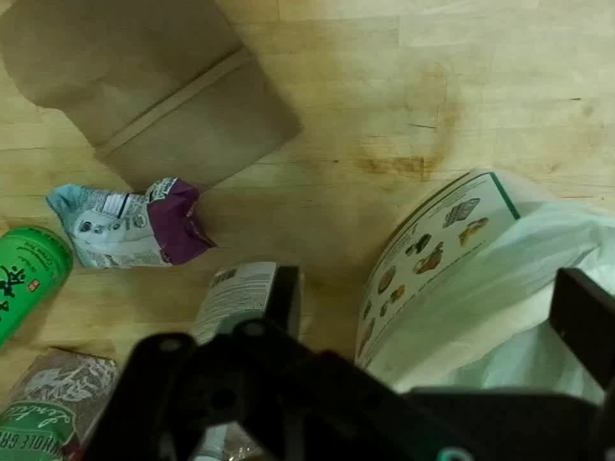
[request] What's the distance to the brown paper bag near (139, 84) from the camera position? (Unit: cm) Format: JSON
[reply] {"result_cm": 39.2}
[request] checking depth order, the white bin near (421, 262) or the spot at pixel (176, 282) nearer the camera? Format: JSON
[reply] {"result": "white bin near (421, 262)"}
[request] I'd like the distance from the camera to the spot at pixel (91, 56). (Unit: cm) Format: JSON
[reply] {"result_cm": 38.2}
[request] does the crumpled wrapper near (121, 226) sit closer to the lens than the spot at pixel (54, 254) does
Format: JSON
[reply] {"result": true}
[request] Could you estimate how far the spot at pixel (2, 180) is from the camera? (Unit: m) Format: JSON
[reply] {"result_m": 0.456}
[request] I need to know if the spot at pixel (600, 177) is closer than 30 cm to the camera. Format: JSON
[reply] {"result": false}
